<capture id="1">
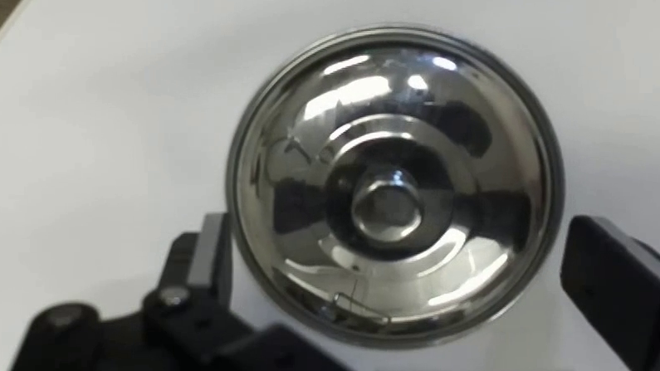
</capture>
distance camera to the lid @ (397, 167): 7 inches
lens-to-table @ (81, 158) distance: 8 inches
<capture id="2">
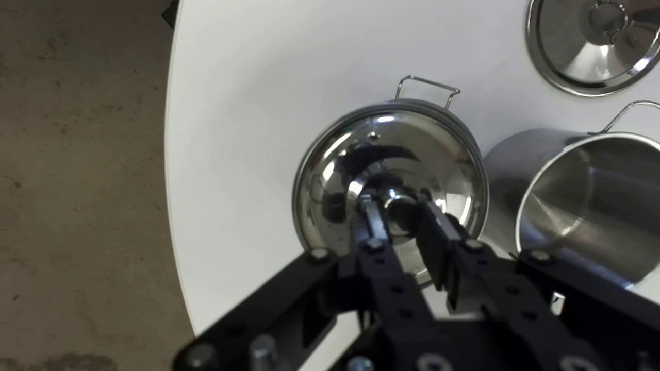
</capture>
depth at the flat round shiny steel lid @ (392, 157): 7 inches
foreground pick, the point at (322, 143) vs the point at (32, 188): the point at (322, 143)
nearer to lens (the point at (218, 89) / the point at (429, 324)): the point at (429, 324)
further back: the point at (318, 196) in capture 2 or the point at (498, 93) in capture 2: the point at (498, 93) in capture 2
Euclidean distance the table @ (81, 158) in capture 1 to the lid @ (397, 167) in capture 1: 4 inches
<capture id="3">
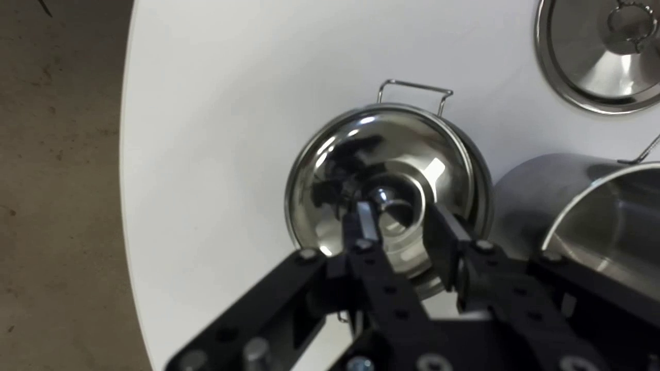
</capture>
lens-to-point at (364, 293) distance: 4 inches
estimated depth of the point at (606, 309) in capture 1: 6 inches
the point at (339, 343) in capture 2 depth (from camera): 13 inches
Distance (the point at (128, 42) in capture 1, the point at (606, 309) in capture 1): 6 inches
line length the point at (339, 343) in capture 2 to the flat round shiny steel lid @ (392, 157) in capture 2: 8 inches
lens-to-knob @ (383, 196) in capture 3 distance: 7 inches
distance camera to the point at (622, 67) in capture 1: 7 inches
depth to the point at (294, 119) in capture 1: 7 inches
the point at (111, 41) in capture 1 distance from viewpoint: 7 inches
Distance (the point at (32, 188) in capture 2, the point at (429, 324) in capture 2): 49 inches
